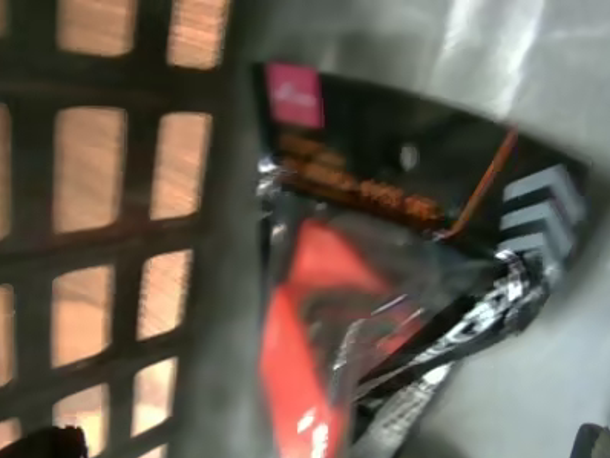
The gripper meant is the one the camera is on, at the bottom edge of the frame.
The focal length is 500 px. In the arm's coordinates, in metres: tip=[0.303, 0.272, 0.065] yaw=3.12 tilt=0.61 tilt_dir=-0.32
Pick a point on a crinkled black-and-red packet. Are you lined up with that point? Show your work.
Crinkled black-and-red packet: pixel (353, 307)
Going straight down, the gripper lands at: (380, 395)
Error right in the picture ≈ -0.007 m
Error up in the picture ≈ 0.020 m
Picture right, in the arm's axes = (cos(yaw), sin(yaw)) = (cos(3.12), sin(3.12)) = (-1.000, 0.022)
Picture up, in the arm's axes = (-sin(yaw), cos(yaw)) = (-0.022, -1.000)
Move = error right * picture right + error up * picture up = -0.007 * (-1.000, 0.022) + 0.020 * (-0.022, -1.000) = (0.007, -0.020) m
Target = tip + move = (0.303, 0.272) + (0.007, -0.020) = (0.310, 0.252) m
Distance to move = sqrt(0.007^2 + (-0.020)^2) = 0.021 m
Lined up (within 0.02 m)? 0.021 >= 0.02, so no
